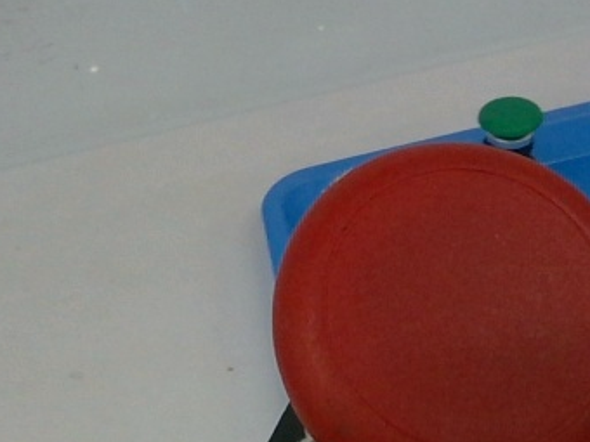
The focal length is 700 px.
**Question:** At which pixel can you see the green button, and how far away, in centimetres? Return JSON.
**Answer:** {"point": [511, 117], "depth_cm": 40}

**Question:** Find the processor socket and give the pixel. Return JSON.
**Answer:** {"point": null}

**Question:** Is the spot at pixel (424, 155) nearer to the camera than the spot at pixel (231, 19), or the other way round? Return JSON.
**Answer:** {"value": "spot at pixel (424, 155)"}

**Question:** distance from camera to the spot at pixel (419, 75)? (in centimetres) Return JSON.
**Answer:** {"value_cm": 61}

